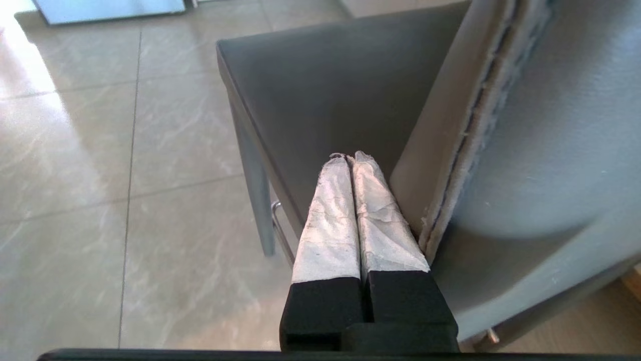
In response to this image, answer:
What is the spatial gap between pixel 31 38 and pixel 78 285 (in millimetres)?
1376

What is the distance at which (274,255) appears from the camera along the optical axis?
2.852 ft

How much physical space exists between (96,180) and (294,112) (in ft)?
3.113

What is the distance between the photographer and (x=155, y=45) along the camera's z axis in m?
1.509

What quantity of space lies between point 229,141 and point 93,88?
64.6 centimetres

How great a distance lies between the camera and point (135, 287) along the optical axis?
79.7cm

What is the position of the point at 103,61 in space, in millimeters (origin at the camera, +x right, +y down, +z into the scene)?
(-950, -531, 1407)

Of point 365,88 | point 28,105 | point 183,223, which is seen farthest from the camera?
point 28,105

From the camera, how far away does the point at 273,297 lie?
31.37 inches

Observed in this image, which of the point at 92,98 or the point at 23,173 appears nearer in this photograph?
the point at 23,173

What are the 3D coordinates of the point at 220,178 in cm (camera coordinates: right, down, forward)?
(-31.7, -1.6, 102.7)

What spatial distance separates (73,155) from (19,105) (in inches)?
15.45

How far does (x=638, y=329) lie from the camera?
782mm

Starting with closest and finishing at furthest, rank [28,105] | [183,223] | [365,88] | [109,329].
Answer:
1. [365,88]
2. [109,329]
3. [183,223]
4. [28,105]

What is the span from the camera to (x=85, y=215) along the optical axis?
0.917m

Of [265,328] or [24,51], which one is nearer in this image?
[265,328]

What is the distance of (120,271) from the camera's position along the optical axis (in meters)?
0.820

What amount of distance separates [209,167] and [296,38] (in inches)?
28.77

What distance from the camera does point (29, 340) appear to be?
2.336ft

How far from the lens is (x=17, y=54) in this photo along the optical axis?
4.623 ft

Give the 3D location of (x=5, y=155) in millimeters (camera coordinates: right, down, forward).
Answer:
(-1025, -91, 1045)

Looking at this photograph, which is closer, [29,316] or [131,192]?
[29,316]

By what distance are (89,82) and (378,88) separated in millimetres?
1418
